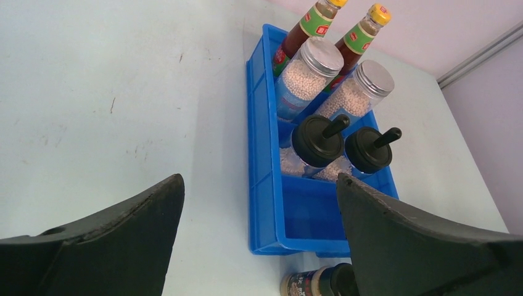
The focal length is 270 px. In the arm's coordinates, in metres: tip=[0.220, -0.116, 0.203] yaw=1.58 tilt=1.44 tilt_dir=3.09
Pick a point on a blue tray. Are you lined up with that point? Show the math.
Blue tray: pixel (259, 123)
Where the gripper would land, going straight down: (186, 245)
Gap right in the picture ≈ 0.071 m
Gap up in the picture ≈ 0.164 m
Picture right, in the arm's axes = (cos(yaw), sin(yaw)) = (cos(1.58), sin(1.58)) = (-0.009, 1.000)
Picture up, in the arm's axes = (-sin(yaw), cos(yaw)) = (-1.000, -0.009)
Move = gap right × picture right + gap up × picture up = 0.071 × (-0.009, 1.000) + 0.164 × (-1.000, -0.009) = (-0.165, 0.070) m
Target = tip + move = (0.220, -0.116) + (-0.165, 0.070) = (0.055, -0.046) m
Distance to move = √((-0.165)² + 0.070²) = 0.179 m
Lined up (within 0.02 m)? 0.179 ≥ 0.02, so no
